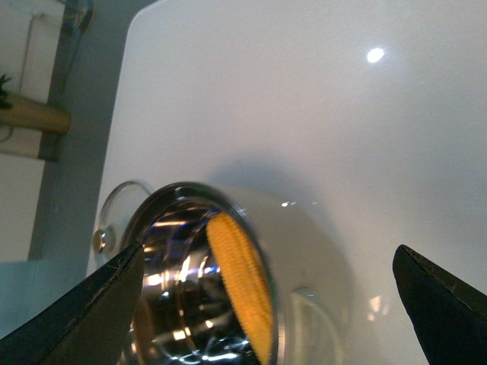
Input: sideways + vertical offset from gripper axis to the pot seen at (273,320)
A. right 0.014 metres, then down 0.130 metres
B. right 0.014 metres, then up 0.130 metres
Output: A. right 0.014 metres, then down 0.130 metres
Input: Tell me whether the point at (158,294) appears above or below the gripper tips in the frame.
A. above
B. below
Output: B. below
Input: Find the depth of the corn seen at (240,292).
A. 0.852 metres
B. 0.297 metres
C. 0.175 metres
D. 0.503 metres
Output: B. 0.297 metres
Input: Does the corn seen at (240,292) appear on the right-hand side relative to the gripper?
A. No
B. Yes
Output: A. No
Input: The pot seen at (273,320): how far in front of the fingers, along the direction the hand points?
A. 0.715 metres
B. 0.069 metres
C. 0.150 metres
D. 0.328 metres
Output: B. 0.069 metres
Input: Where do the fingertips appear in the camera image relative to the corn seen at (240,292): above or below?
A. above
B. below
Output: A. above
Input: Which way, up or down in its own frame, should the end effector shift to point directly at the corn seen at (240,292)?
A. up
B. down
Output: B. down
